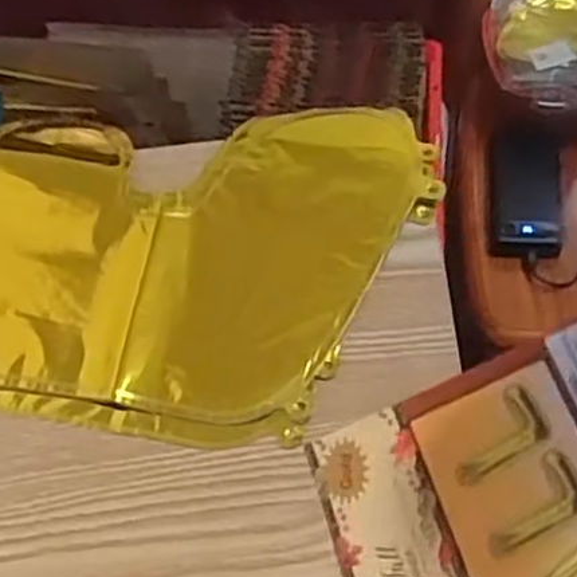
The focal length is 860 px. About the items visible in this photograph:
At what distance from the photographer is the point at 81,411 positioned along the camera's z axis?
18.61 inches

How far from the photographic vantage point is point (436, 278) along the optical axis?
48.5 cm

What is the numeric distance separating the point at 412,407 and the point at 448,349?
0.049 meters

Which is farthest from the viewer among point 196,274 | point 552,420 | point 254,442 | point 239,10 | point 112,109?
point 239,10

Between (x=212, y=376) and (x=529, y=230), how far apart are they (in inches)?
19.89

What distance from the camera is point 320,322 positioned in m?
0.476

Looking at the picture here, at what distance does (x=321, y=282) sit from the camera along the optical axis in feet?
1.605

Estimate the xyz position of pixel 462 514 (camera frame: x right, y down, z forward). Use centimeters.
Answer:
(8.1, 10.6, 39.2)

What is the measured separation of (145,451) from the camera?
455 mm

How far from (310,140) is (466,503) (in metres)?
0.259

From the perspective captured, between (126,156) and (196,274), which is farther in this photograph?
(126,156)

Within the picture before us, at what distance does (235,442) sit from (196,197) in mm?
161

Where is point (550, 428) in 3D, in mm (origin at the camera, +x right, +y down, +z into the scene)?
(125, 67, 395)

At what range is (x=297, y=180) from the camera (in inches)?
20.92

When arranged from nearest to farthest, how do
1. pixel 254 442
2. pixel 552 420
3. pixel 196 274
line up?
pixel 552 420 < pixel 254 442 < pixel 196 274

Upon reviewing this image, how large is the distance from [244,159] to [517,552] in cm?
29.3

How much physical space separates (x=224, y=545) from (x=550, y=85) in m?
0.649

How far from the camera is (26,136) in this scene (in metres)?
0.594

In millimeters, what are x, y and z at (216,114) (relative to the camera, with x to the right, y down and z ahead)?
(-70, -175, 895)

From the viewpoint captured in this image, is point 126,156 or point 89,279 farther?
point 126,156

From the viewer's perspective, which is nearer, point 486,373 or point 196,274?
point 486,373

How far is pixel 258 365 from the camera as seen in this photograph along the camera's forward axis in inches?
18.41

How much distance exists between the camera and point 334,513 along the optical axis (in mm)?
419
